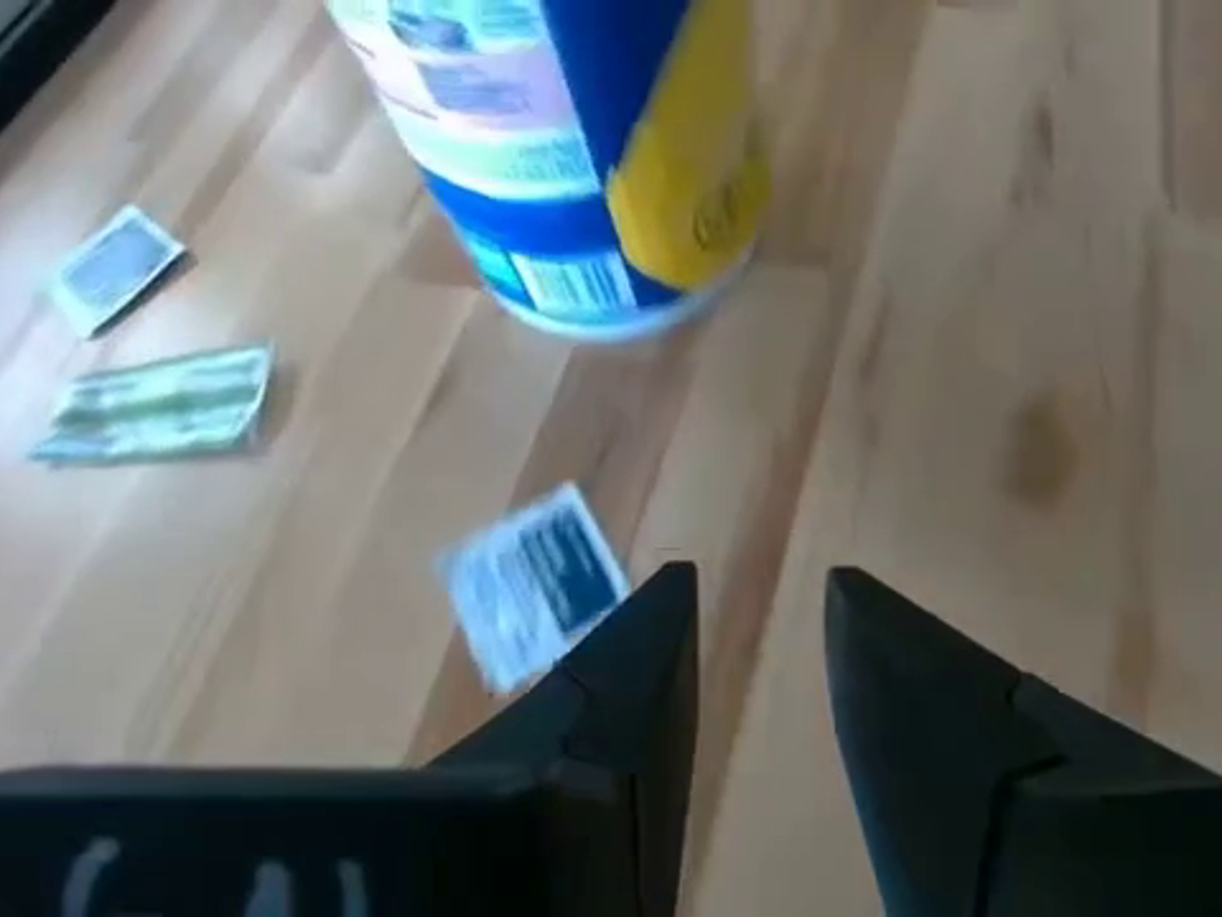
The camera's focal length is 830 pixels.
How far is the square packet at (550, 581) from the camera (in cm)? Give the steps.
True size ≈ 5.2 cm
Opposite edges: (461, 631), (610, 548)
Size in pixels = sqrt((610 - 461)^2 + (631 - 548)^2) = 171 px
Depth = focal length * true size / size in pixels = 830 * 5.2 / 171 = 25.2 cm
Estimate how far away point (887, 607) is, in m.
0.093
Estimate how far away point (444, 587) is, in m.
0.259
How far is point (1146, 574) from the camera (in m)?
0.232
